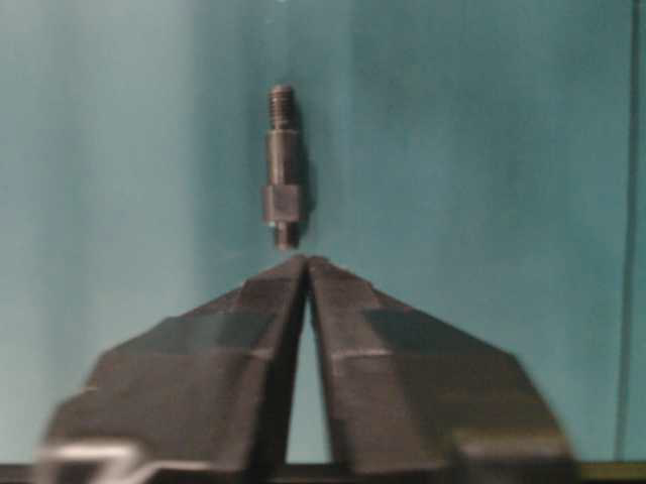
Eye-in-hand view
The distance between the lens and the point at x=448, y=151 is 26 centimeters.
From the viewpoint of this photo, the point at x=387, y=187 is 26 centimeters away.
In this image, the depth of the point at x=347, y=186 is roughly 26 centimeters.
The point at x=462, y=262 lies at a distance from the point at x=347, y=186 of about 6 centimeters.
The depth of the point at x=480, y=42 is 26 centimeters.
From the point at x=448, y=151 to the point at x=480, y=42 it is 4 centimeters.
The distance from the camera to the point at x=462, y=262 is 27 centimeters.
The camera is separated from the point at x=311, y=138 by 26 centimeters.
